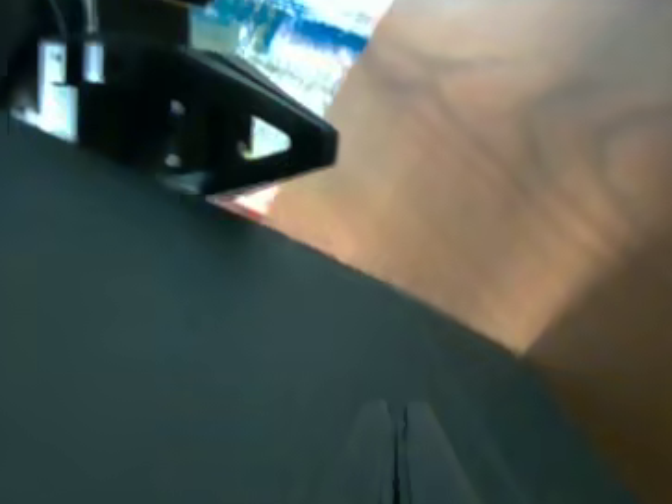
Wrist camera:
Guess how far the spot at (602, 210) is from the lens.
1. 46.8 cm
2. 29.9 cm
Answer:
2
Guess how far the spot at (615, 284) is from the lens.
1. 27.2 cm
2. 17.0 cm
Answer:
1
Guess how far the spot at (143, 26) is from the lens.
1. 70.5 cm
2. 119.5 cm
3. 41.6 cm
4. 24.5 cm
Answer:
4
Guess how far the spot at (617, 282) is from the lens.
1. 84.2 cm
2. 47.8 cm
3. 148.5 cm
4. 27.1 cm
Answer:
4
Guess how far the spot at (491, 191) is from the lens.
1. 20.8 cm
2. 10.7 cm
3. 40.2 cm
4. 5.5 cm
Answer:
3
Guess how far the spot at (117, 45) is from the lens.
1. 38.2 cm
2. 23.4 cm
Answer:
2
